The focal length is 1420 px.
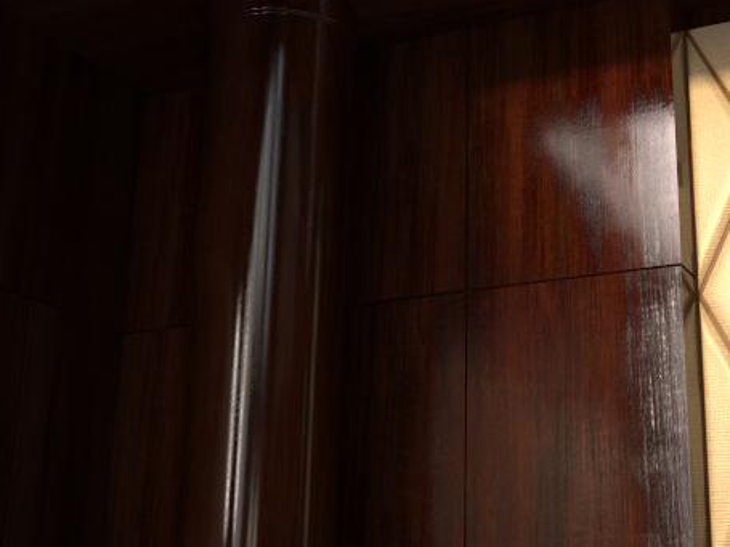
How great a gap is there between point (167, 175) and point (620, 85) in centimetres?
114

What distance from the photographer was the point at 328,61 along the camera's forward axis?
2958 millimetres

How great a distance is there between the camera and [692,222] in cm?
286

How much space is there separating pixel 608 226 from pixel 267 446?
810mm

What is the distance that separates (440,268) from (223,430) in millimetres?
606

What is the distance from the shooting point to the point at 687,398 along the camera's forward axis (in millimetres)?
2671

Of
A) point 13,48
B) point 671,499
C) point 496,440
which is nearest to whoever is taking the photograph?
point 671,499

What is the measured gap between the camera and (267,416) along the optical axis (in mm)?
2696

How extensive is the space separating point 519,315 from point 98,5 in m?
1.14

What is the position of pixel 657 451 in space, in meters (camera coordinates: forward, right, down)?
(2.67, 0.55, 0.33)

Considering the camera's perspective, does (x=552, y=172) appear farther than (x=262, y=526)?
Yes

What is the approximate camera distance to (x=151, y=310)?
3.36 metres

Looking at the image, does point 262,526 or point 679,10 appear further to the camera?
point 679,10

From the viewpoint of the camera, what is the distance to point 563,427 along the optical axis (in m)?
2.77

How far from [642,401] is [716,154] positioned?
1.79 feet

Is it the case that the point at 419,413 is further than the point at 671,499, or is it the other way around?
the point at 419,413

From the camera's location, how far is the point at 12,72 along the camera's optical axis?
313 centimetres

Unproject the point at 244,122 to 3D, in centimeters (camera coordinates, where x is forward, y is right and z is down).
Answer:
(288, -24, -31)

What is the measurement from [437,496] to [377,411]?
0.23m

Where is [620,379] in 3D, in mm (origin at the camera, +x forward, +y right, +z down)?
(2743, 494, 205)

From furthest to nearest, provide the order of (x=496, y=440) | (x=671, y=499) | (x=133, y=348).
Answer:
(x=133, y=348) > (x=496, y=440) > (x=671, y=499)

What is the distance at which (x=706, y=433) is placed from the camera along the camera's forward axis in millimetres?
2729

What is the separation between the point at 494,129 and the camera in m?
3.04
